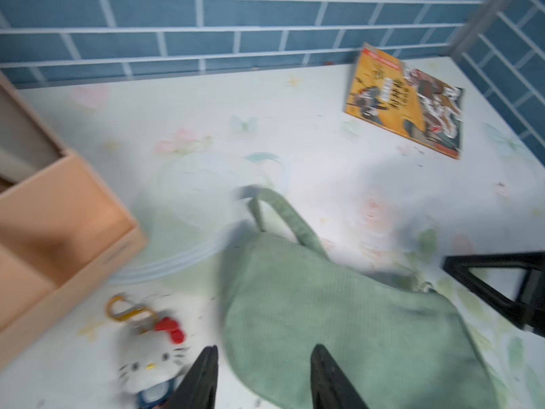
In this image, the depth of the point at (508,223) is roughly 40.4cm.
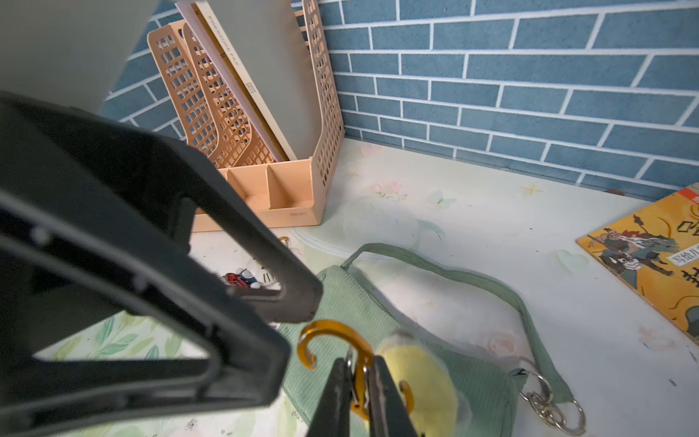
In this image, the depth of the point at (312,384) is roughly 27.2cm.
